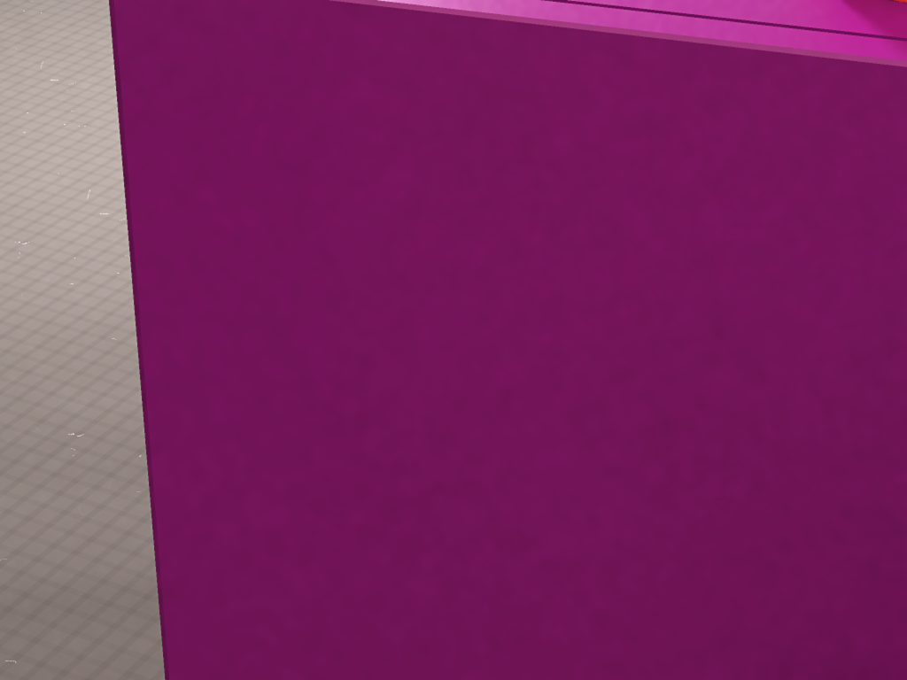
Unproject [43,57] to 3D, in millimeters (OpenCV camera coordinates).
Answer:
(-354, -244, 1779)

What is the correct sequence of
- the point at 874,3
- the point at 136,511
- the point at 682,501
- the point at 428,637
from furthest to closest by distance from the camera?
1. the point at 136,511
2. the point at 428,637
3. the point at 682,501
4. the point at 874,3

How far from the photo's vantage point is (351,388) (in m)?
0.541

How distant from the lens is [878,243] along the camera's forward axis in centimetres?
47.5

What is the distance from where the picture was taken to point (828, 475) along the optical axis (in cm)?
50.9

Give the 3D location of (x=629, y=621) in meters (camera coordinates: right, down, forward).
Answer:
(0.047, 0.075, 0.549)

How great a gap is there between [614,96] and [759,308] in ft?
0.205

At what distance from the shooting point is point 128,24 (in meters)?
0.509

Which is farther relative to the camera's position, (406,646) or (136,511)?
(136,511)

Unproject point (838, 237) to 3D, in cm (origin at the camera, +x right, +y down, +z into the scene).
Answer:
(8.9, -2.4, 47.8)

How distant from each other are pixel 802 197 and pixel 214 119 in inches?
5.79

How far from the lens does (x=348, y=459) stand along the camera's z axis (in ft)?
1.811

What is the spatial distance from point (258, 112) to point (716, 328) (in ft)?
0.409

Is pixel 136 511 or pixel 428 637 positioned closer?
pixel 428 637

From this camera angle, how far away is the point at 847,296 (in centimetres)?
48.4

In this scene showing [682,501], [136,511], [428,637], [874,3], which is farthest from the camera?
[136,511]

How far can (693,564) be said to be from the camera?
53.4 cm

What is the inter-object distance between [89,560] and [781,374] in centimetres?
70.2

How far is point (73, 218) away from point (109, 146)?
0.128 m

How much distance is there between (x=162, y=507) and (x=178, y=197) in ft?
0.324

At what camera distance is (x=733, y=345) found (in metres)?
0.500

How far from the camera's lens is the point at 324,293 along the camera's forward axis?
0.529 m
